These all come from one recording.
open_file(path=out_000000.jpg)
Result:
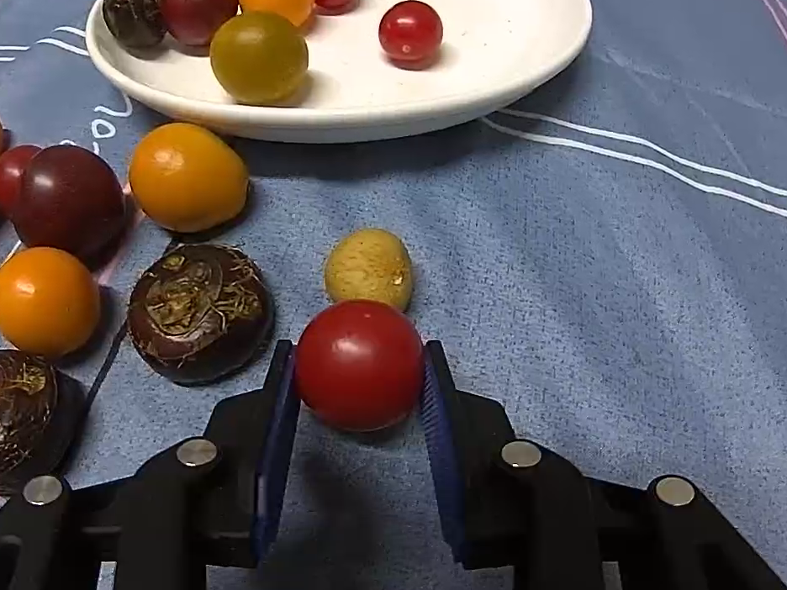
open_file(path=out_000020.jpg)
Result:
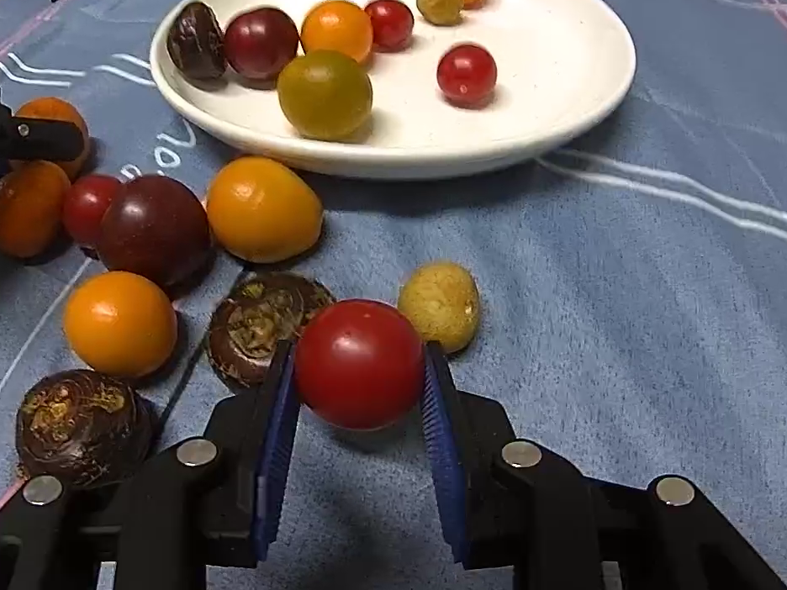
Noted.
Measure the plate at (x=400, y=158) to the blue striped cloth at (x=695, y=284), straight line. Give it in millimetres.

122 mm

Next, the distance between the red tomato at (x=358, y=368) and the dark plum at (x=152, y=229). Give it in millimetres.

93 mm

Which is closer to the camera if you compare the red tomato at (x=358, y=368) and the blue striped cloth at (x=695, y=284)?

the red tomato

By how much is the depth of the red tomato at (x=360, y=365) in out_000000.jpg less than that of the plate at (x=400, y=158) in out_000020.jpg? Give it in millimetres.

66 mm

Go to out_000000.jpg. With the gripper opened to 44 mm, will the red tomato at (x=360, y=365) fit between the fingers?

yes

